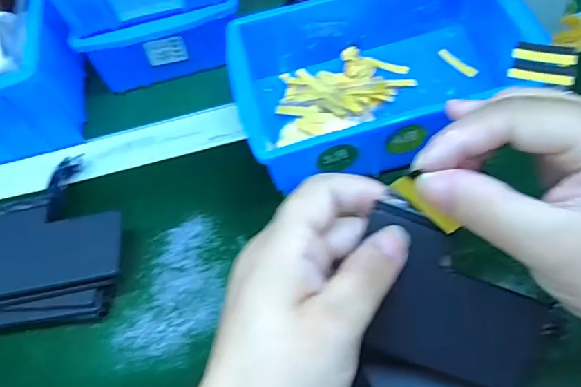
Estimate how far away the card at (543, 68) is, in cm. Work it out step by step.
Endpoints: (512, 61), (577, 69)
True size: about 4.1 cm
Apparent size = sqrt((577 - 512)^2 + (69 - 61)^2) = 65 px
Focal length: about 500 px
Distance = focal length * true size / apparent size = 500 * 4.1 / 65 = 31.5 cm
